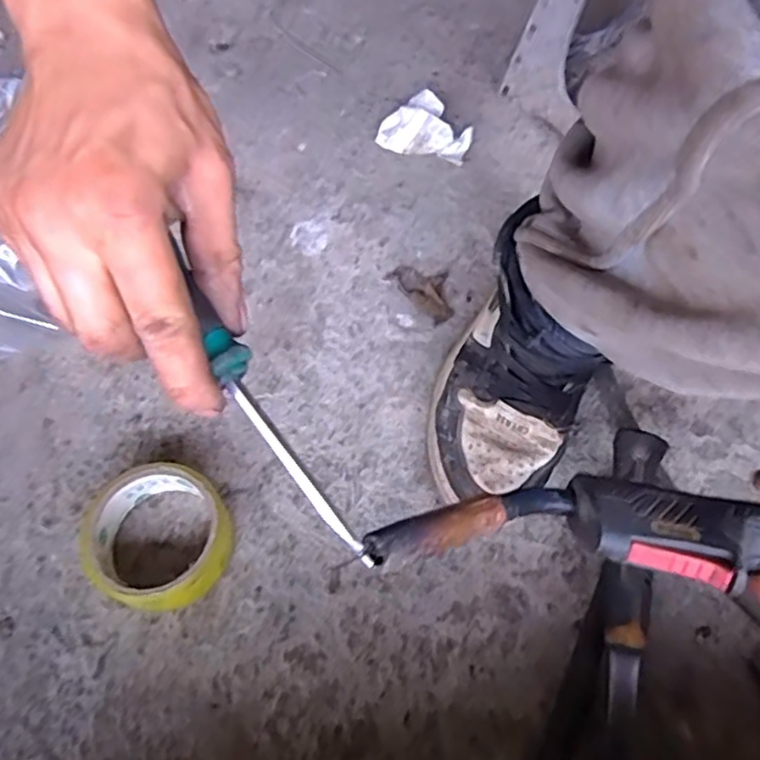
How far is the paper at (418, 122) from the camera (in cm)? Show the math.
Edges: (383, 119), (468, 149)
True size ≈ 9.0 cm
Size in the image = √((468 − 383)² + (149 − 119)²) = 90 px
Focal length ≈ 670 px
Depth = focal length × true size / size in the image = 670 × 9.0 / 90 = 67.0 cm
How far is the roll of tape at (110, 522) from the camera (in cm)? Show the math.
Edges: (78, 537), (234, 537)
True size ≈ 11.0 cm
Size in the image = 234 − 78 = 156 px
Depth = focal length × true size / size in the image = 670 × 11.0 / 156 = 47.2 cm
